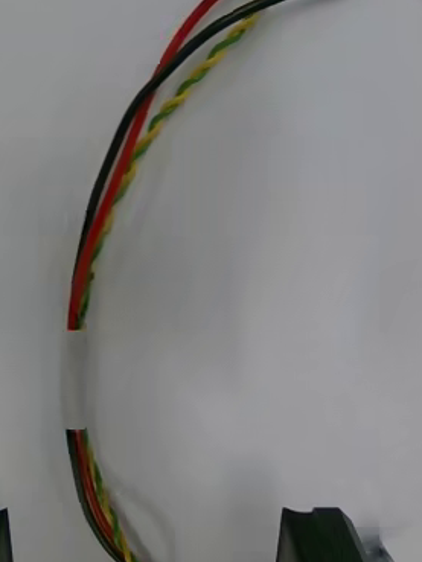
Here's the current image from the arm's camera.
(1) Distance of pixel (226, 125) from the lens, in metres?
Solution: 0.117
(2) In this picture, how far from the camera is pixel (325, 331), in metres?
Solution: 0.131
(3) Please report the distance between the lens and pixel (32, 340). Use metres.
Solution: 0.130
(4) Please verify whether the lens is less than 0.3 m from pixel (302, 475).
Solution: Yep.
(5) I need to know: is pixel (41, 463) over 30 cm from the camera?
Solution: Nope.
